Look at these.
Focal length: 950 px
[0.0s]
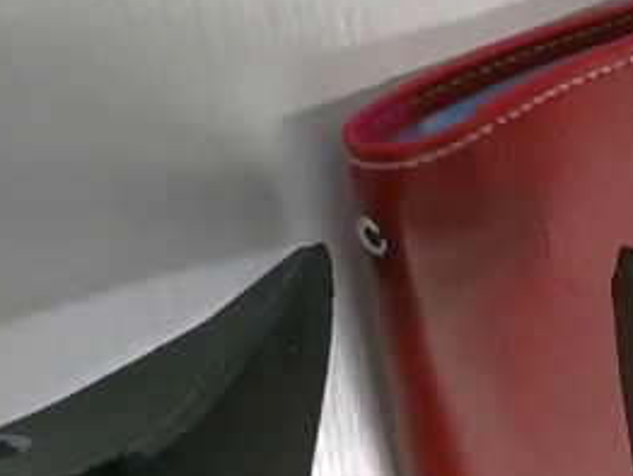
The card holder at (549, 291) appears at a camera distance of 166 mm.
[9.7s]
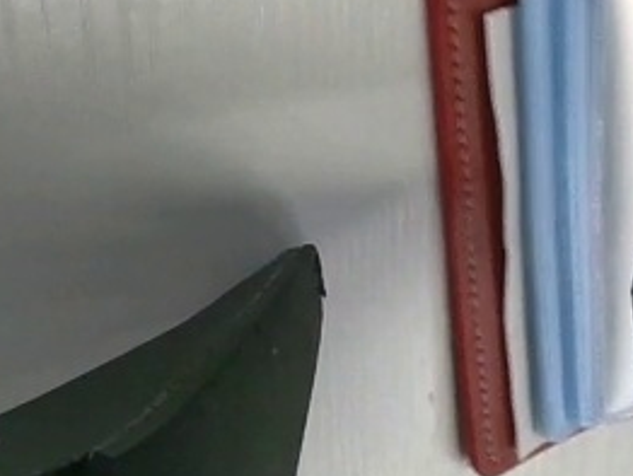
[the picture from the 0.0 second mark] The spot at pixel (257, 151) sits 147 mm from the camera.
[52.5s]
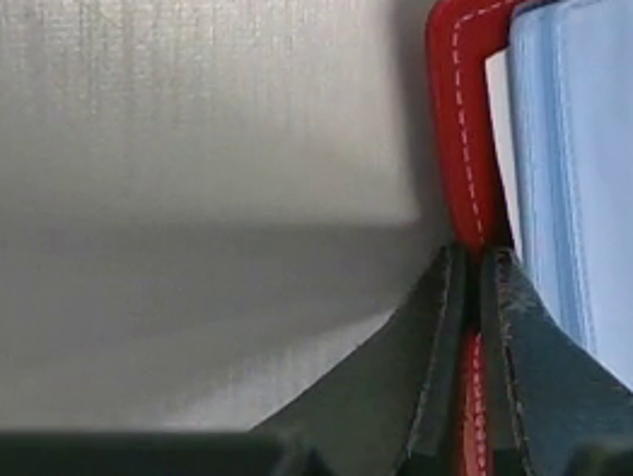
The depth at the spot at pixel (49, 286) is 125 mm.
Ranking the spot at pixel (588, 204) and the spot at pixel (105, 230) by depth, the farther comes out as the spot at pixel (588, 204).
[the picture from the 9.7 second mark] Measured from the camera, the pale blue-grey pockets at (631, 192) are 174 mm away.
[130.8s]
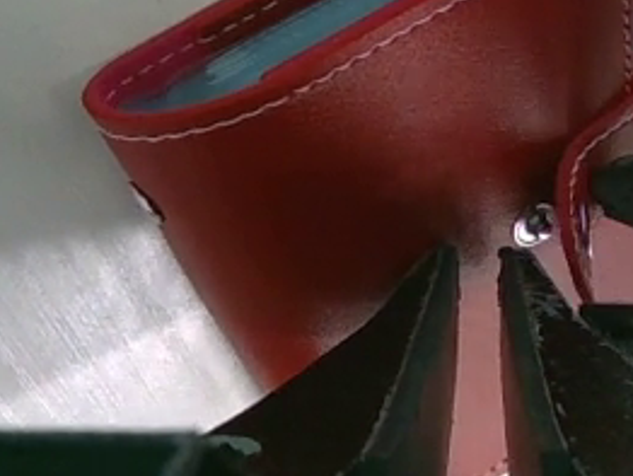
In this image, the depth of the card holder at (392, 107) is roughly 127 mm.
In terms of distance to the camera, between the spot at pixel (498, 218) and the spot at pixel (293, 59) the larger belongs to the spot at pixel (498, 218).
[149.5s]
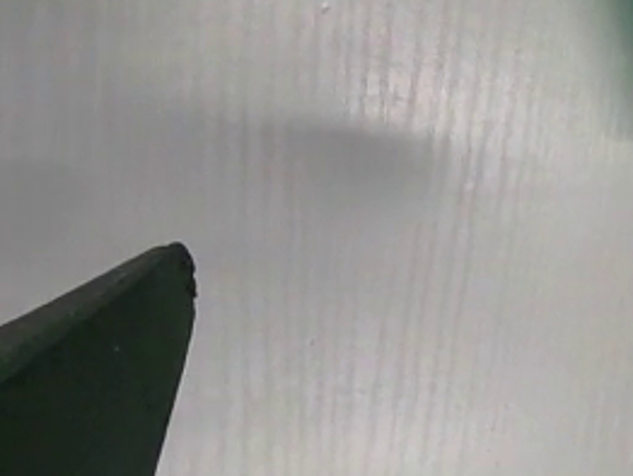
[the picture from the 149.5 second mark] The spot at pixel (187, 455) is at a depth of 221 mm.
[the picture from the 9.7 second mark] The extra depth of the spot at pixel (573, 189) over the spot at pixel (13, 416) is 78 mm.
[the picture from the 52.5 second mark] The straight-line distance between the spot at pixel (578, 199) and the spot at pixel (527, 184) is 12 mm.
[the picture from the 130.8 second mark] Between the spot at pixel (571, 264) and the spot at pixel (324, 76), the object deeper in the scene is the spot at pixel (571, 264).
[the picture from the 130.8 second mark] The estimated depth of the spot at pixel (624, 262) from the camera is 169 mm.
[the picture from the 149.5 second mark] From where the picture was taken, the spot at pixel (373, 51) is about 207 mm away.
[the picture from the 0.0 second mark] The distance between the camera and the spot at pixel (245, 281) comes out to 156 mm.
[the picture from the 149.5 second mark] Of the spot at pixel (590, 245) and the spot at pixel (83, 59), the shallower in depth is the spot at pixel (83, 59).
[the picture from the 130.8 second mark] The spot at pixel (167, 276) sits 148 mm from the camera.
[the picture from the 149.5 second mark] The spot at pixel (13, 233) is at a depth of 203 mm.
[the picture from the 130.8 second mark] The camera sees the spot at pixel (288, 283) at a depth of 138 mm.
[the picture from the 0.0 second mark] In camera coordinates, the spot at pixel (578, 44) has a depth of 160 mm.
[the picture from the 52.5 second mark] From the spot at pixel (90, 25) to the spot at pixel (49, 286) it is 32 mm.
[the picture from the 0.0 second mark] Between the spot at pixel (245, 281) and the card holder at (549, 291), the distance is 53 mm.
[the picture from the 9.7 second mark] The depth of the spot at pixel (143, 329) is 140 mm.
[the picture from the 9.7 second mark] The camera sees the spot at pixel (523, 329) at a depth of 181 mm.
